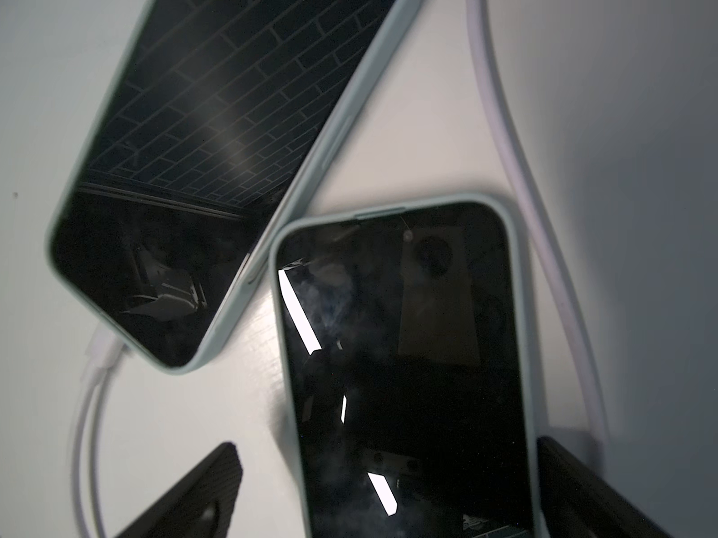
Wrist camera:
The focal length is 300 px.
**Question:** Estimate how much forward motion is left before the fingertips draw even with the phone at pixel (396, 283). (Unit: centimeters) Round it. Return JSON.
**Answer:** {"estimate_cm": 2}

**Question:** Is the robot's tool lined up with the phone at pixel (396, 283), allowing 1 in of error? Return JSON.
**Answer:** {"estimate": false}

